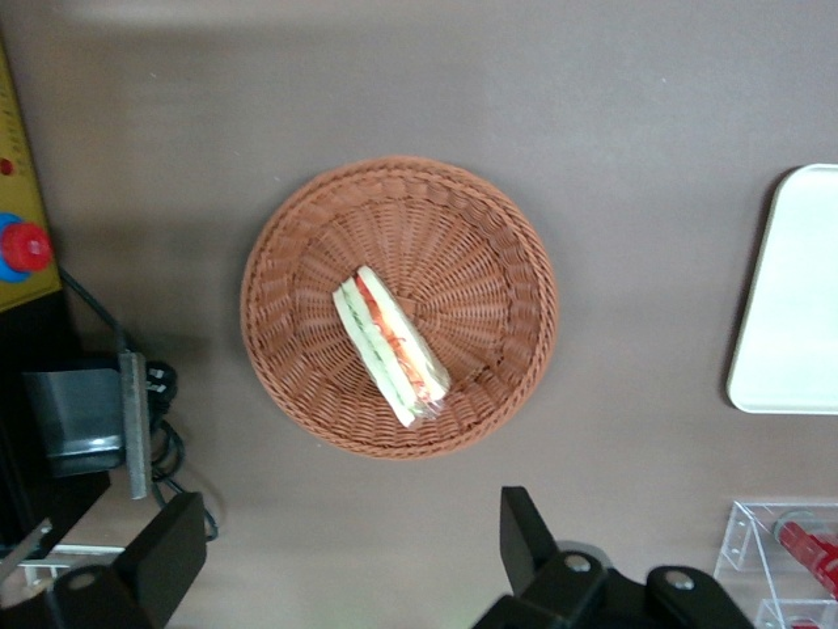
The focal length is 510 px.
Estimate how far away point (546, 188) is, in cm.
49.5
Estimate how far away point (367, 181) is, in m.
0.45
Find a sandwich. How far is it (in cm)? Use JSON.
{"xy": [390, 346], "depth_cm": 45.2}
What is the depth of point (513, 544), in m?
0.15
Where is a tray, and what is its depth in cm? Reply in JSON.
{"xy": [792, 302], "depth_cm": 53.7}
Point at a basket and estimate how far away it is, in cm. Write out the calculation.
Position in the image: (303, 249)
Endpoints: (241, 308), (557, 308)
Apparent size = 557 - 241 = 316 px
Physical size ≈ 29.5 cm
Depth = focal length * physical size / apparent size = 510 * 29.5 / 316 = 47.6 cm
